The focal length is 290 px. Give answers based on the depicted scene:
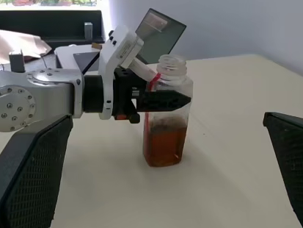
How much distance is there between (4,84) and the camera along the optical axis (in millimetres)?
284

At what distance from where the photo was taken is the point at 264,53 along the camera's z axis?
81.9cm

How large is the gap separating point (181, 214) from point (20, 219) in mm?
306

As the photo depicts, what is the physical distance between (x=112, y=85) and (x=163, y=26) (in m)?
0.721

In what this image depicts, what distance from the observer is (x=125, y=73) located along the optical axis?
13.42 inches

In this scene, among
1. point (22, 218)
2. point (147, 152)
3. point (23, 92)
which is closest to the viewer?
point (22, 218)

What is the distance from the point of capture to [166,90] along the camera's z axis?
1.171 ft

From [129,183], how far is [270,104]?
13.97 inches

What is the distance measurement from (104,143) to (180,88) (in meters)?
0.159

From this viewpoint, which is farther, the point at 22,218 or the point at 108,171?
the point at 108,171

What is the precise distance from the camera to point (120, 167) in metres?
0.404

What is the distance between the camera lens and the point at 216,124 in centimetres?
51.3

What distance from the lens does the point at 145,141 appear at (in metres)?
0.407

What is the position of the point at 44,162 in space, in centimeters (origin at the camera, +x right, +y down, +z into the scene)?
(-2.8, 1.3, 7.5)

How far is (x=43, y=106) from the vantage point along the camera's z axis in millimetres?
313

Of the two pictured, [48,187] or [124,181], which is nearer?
[48,187]

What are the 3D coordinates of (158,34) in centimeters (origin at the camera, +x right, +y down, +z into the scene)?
(2.5, -27.7, 100.4)
